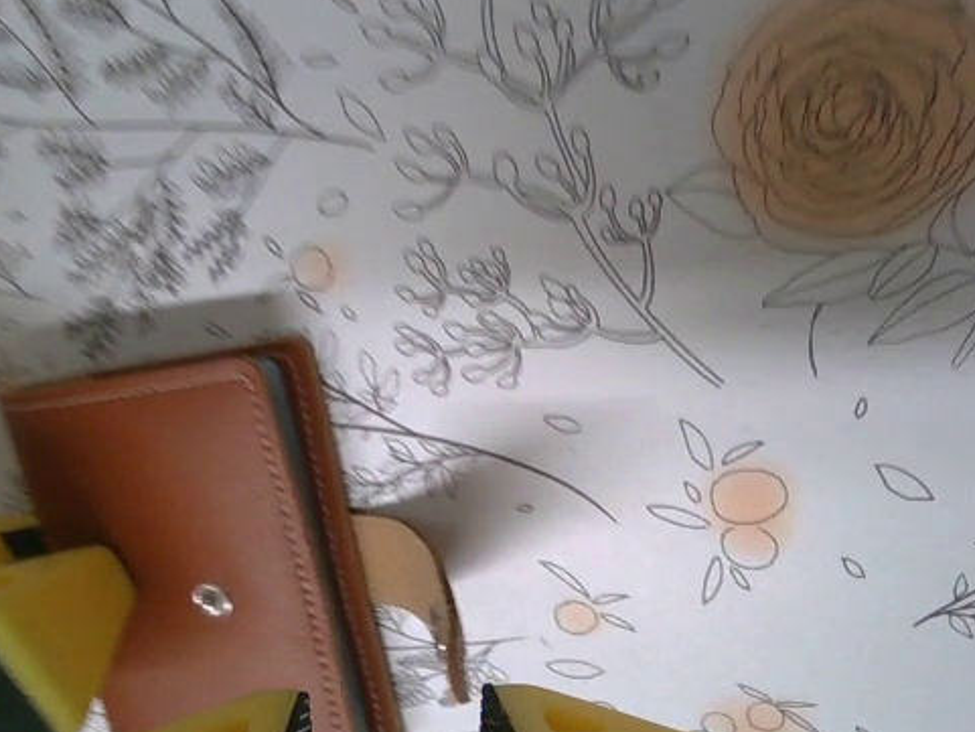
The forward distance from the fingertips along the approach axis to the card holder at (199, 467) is 76 mm.
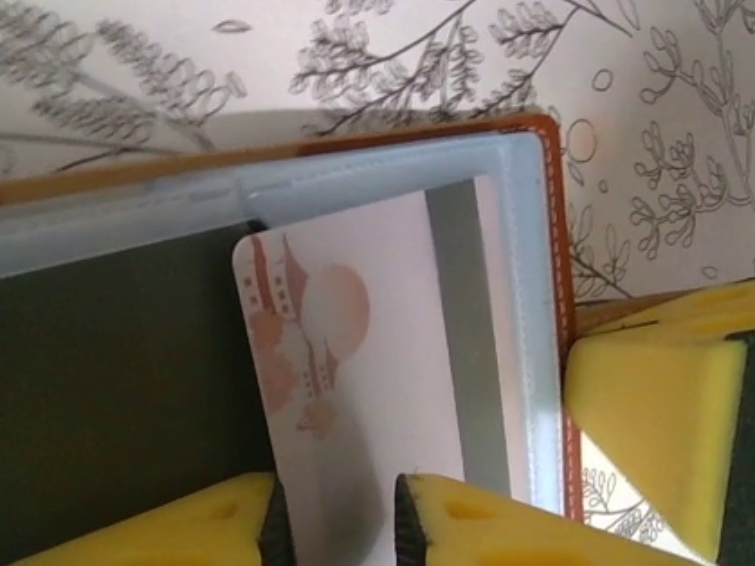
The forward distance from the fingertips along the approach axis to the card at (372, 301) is 16 mm.
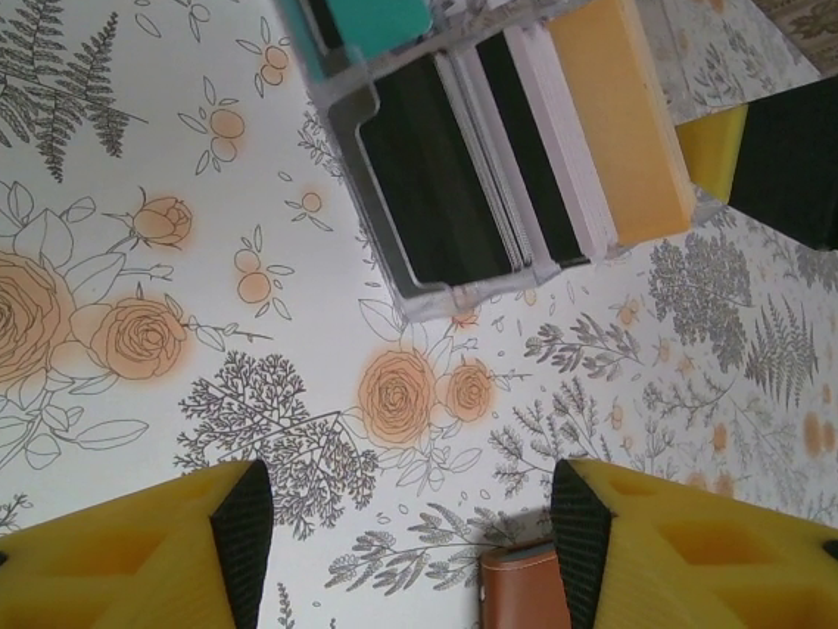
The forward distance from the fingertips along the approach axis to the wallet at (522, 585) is 98 mm.
